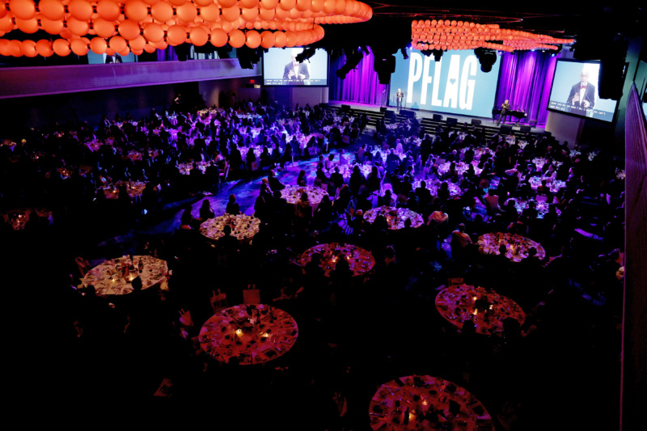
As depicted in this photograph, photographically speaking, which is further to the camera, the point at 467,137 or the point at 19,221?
the point at 467,137

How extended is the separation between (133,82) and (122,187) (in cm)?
901

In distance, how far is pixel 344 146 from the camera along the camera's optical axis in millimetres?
17688

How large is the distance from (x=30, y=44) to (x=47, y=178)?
7317 mm

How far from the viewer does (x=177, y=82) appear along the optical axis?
18.2m

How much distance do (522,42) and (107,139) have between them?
1363 centimetres

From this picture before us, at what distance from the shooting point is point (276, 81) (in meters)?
21.9

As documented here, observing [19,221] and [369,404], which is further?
[19,221]

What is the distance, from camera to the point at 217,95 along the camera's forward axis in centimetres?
2408

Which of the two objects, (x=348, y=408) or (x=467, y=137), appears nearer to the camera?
(x=348, y=408)

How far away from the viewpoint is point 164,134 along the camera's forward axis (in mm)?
14547

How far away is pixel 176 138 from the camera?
15.9 m

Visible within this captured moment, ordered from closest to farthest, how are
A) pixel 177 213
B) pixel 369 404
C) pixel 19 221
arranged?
pixel 369 404
pixel 19 221
pixel 177 213

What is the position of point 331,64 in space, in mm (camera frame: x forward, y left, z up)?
(26203, -505, 9949)

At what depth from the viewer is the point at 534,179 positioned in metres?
11.3

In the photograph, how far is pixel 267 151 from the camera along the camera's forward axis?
1347 centimetres

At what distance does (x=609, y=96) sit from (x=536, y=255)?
3.15 m

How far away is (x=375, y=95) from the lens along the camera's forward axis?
84.6ft

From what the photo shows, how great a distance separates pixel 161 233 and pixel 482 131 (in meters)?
13.8

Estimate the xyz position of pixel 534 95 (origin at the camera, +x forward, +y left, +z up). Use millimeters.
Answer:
(20297, -10777, 6141)

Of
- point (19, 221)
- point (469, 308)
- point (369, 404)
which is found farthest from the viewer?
point (19, 221)

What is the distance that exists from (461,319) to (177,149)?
11820 mm

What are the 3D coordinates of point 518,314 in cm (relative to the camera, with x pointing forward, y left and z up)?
(558, -274, -139)
